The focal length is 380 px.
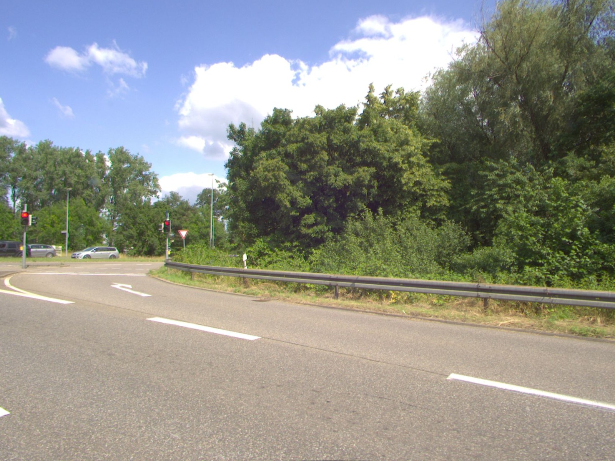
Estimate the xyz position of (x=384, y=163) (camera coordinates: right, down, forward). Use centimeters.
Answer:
(467, -393, 2271)

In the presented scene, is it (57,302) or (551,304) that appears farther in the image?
(57,302)

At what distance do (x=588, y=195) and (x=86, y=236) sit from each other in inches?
3460

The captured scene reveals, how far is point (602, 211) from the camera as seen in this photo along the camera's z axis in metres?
11.3

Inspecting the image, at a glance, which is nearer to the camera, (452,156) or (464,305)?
(464,305)

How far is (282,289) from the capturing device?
12.8m

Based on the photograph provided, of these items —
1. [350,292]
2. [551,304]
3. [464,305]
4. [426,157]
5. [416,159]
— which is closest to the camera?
[551,304]

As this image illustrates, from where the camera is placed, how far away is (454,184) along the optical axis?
24.5 metres

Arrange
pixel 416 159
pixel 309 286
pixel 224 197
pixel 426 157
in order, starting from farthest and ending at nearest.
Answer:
pixel 224 197, pixel 426 157, pixel 416 159, pixel 309 286

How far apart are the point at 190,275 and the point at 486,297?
563 inches

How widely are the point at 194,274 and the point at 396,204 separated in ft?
43.8

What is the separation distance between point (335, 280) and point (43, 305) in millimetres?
7162

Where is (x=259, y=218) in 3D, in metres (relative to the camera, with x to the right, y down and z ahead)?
(-3.47, -0.84, 27.60)

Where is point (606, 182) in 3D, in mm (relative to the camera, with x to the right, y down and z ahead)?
(9041, -1396, 10960)

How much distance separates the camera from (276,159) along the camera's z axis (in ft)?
69.2

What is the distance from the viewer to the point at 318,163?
21229 mm

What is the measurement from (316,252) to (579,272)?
1377 centimetres

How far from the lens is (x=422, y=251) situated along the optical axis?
18.2m

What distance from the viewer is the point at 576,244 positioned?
10.1 meters

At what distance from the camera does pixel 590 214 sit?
10.4 metres

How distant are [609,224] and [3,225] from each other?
303ft

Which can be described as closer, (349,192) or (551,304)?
(551,304)

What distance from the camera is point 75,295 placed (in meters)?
10.8
